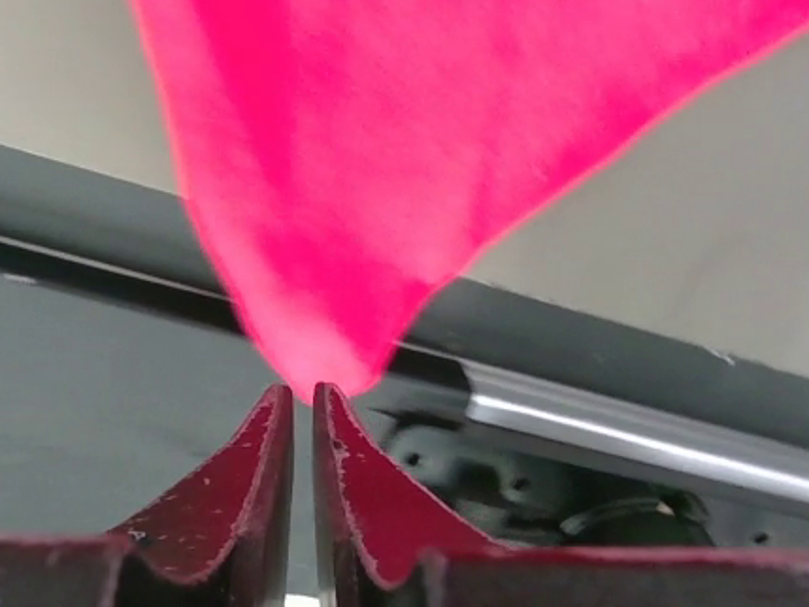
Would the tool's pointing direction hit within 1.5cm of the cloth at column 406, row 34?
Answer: No.
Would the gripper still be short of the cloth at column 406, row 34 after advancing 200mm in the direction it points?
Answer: No.
